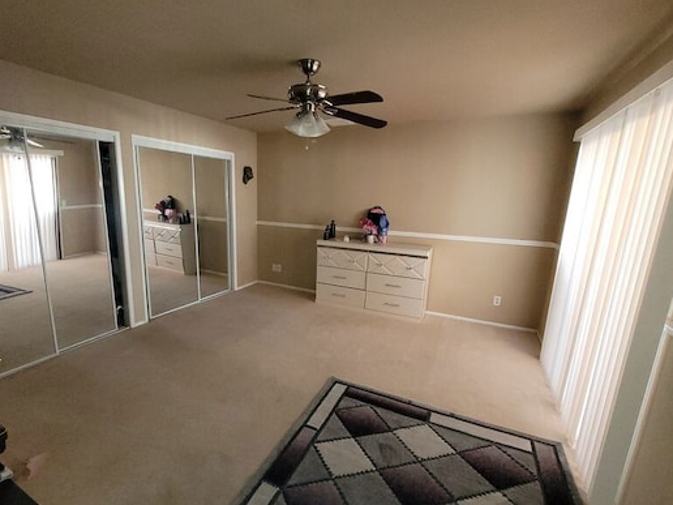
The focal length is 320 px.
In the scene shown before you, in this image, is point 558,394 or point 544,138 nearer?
point 558,394

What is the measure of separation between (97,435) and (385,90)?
3.50 m

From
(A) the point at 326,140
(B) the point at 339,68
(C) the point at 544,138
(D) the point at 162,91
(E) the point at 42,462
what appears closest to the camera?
(E) the point at 42,462

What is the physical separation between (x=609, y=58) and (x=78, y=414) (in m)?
4.35

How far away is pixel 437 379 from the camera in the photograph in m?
2.89

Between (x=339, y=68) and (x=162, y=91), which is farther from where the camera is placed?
(x=162, y=91)

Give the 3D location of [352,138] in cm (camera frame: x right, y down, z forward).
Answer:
(18, -157, 459)

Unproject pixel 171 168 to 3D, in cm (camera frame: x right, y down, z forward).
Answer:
(-217, -107, 400)

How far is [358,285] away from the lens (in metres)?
4.42

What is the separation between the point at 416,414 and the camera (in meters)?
2.39

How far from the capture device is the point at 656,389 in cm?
157

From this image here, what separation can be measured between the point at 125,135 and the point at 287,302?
284cm

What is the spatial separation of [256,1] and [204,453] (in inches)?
99.7

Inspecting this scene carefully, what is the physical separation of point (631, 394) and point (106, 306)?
4.62 meters

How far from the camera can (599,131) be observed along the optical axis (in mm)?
2734

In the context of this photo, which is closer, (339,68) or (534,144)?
(339,68)

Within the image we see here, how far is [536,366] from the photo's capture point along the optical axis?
10.7 feet

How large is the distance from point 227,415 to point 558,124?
435cm

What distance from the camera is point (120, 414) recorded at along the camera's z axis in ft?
6.84

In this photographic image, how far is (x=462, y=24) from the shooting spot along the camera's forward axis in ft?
6.22

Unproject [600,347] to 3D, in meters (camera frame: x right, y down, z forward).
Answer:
(1.58, 0.59, 2.08)

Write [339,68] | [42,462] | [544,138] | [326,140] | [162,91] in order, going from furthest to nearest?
1. [326,140]
2. [544,138]
3. [162,91]
4. [339,68]
5. [42,462]

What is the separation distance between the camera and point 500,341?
12.4 feet
